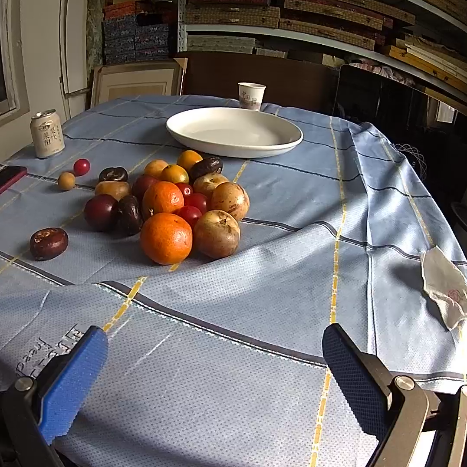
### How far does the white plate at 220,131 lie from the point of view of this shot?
0.510 metres

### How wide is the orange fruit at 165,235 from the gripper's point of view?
0.045 metres

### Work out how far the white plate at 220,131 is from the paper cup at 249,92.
0.198 metres

